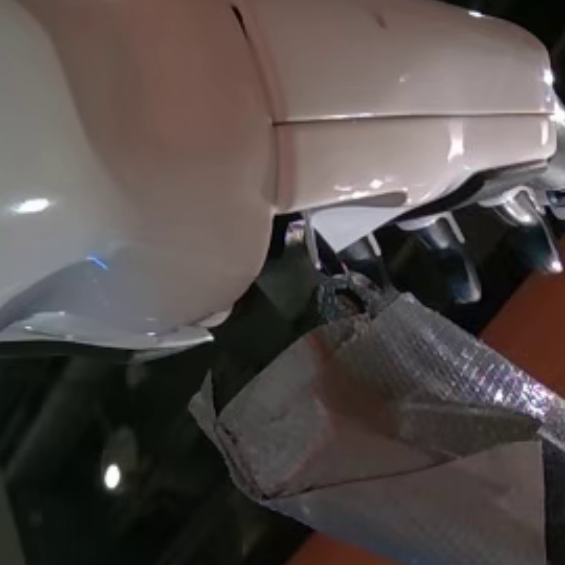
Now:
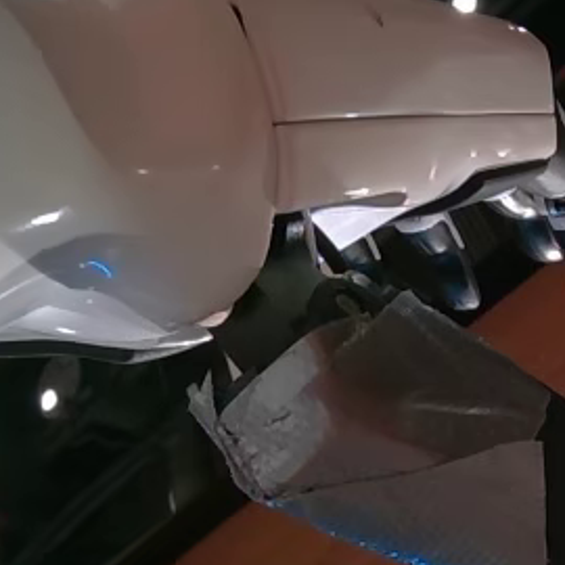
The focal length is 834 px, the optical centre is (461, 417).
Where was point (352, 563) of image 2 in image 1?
out of view
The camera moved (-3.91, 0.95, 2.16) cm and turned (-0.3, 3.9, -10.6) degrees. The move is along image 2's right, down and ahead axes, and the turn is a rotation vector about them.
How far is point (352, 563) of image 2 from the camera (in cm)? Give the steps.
Same point in image 1: out of view, so can't triangulate
Depth ≈ 75.0 cm
